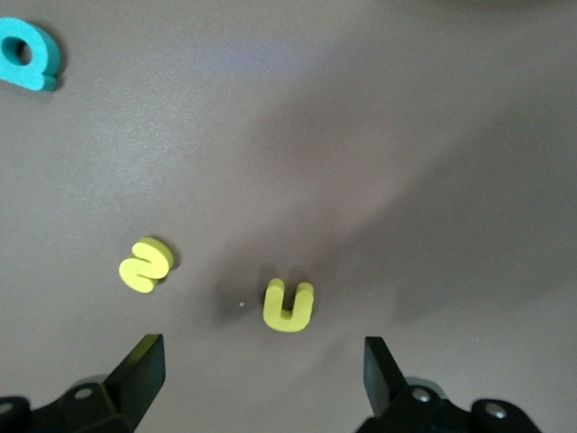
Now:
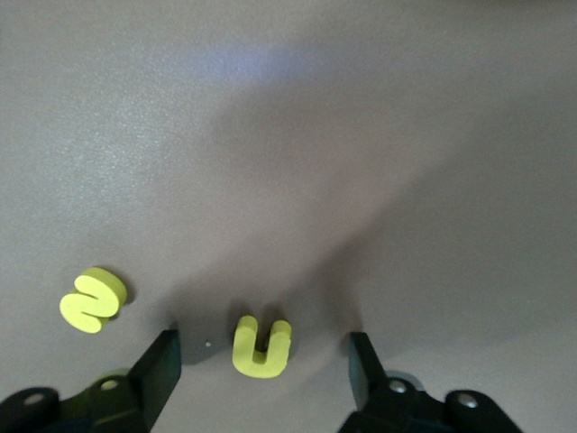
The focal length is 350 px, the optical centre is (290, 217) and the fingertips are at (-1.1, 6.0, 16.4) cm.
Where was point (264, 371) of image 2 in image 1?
[290, 325]
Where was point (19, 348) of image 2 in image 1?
[82, 308]
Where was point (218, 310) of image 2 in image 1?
[251, 274]
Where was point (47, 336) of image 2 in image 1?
[106, 298]
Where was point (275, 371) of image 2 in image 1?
[300, 325]
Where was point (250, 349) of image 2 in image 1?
[279, 307]
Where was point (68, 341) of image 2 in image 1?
[124, 301]
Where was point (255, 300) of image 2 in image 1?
[282, 265]
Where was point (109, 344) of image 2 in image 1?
[157, 304]
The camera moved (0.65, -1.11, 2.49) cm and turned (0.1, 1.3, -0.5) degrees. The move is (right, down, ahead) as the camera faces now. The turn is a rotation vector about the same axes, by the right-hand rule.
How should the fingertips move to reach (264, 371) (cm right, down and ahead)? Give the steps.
In image 1: (290, 325)
Lens distortion: small
Without the rotation = (290, 325) rotated by (-0.1, -1.3, 0.5) degrees = (281, 326)
Disparity in y = 326 - 371 = -45 px
Pixels from centre = 326 - 217 = 109 px
Depth = (focal length * move down - pixels from centre * move ahead) / disparity = (350 * (-1.11) - 109 * 2.49) / (-45) = (-388.5 - 271.41) / (-45) = -659.91 / (-45) = 14.7 cm
Right of the camera = (x - centre x) * depth / focal length = (264 - 290) * 14.7 / 350 = -1.1 cm
Down from the camera = (y - centre y) * depth / focal length = (371 - 217) * 14.7 / 350 = 6.5 cm
From the fingertips = (right, down, depth) - fingertips = (-1.1, 6.5, 14.7) - (-1.1, 6.0, 16.4) = (0.0, 0.5, -1.7) cm
Between the fingers? yes
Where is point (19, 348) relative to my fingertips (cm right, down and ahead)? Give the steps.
In image 1: (82, 308)
Lens distortion: small
Without the rotation = (82, 308) rotated by (-0.1, -1.3, 0.5) degrees = (70, 308)
Disparity in x = 70 - 19 = 51 px
Pixels from centre = 70 - 290 = -220 px
Depth = (focal length * move right - pixels from centre * move ahead) / disparity = (350 * 0.65 - (-220) * 2.49) / 51 = (227.5 - (-547.8)) / 51 = 775.3 / 51 = 15.2 cm
Right of the camera = (x - centre x) * depth / focal length = (19 - 290) * 15.2 / 350 = -11.8 cm
Down from the camera = (y - centre y) * depth / focal length = (348 - 217) * 15.2 / 350 = 5.7 cm
From the fingertips = (right, down, depth) - fingertips = (-11.8, 5.7, 15.2) - (-1.1, 6.0, 16.4) = (-10.7, -0.3, -1.2) cm
Between the fingers? no
